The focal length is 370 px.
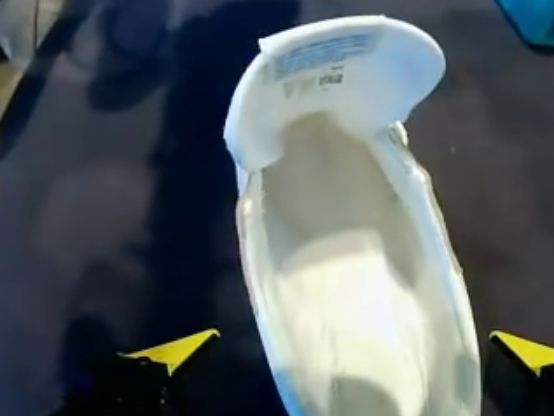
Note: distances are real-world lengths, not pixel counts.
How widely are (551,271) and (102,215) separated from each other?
0.348m

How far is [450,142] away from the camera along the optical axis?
10.40 inches

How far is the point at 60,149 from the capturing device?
0.322 metres

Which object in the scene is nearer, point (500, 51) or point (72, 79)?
point (500, 51)

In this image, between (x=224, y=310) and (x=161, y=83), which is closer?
(x=224, y=310)

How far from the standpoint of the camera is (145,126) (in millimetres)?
314

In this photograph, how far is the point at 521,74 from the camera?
0.289 meters

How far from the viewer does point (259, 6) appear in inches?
14.93

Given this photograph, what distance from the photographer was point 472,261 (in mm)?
221

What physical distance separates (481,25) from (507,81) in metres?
0.093

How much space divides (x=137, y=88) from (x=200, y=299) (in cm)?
22.5

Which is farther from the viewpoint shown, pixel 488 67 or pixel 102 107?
pixel 102 107

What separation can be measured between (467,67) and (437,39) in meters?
0.047

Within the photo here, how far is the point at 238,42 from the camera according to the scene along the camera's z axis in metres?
0.350

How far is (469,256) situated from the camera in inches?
8.78

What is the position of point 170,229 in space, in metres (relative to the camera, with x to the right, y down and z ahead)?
(-0.079, 0.016, 0.265)

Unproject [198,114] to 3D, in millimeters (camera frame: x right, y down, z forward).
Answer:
(-71, -80, 310)

